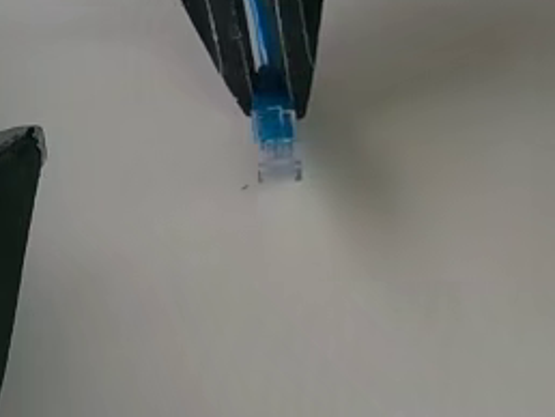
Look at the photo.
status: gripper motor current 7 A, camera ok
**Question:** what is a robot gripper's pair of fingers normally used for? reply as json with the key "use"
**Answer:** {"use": "grasping and holding objects"}

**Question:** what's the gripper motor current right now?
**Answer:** 7 A

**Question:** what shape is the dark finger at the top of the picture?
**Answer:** tapered, narrowing toward the tip

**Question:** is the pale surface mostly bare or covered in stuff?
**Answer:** the pale surface is mostly bare.

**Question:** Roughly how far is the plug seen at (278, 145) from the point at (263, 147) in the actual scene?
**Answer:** Around 0.4 cm.

